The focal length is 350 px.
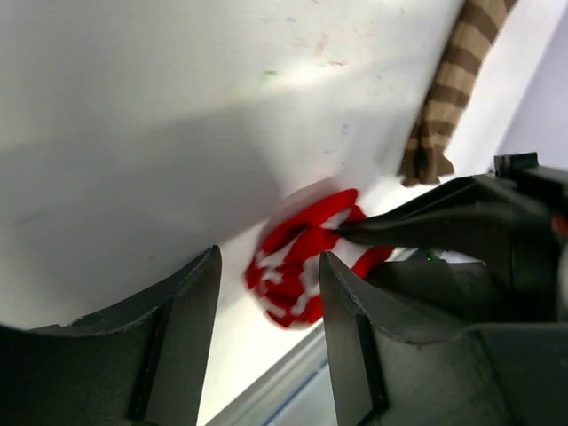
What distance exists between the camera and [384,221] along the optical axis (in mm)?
182

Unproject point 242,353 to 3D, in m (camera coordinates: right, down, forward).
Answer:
(-0.025, 0.087, 0.218)

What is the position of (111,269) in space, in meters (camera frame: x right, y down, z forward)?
(-0.058, 0.018, 0.117)

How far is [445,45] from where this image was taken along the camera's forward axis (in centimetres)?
22.6

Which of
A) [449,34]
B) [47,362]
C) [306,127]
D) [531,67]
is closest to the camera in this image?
[47,362]

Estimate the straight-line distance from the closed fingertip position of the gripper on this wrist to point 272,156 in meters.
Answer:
0.043

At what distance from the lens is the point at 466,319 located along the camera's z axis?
0.425 ft

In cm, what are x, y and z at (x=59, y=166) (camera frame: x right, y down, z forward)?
(-5.8, -1.3, 9.0)

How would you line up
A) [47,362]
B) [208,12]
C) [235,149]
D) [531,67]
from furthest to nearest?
[531,67]
[235,149]
[208,12]
[47,362]

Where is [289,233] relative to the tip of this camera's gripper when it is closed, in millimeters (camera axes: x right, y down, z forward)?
(9, -8, 26)

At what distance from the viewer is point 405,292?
0.522ft

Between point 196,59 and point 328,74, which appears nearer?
point 196,59

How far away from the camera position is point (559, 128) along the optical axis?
517mm

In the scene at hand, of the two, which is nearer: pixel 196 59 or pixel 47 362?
pixel 47 362

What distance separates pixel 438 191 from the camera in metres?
0.184

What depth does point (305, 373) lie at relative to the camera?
0.329m

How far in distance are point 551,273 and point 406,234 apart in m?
0.062

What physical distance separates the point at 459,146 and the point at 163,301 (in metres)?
0.367

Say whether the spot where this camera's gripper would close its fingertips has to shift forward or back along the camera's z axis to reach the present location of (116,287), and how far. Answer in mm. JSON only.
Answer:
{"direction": "back", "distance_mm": 28}

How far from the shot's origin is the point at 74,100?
0.086 m

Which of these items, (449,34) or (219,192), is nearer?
(219,192)

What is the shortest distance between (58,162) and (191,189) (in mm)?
45

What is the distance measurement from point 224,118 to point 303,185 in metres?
0.068

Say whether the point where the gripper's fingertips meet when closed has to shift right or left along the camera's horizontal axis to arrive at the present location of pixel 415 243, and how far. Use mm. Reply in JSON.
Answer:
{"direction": "right", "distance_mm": 64}

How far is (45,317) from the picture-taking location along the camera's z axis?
0.351 ft

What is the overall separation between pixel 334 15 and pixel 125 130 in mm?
95

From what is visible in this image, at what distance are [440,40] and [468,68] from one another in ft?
0.156
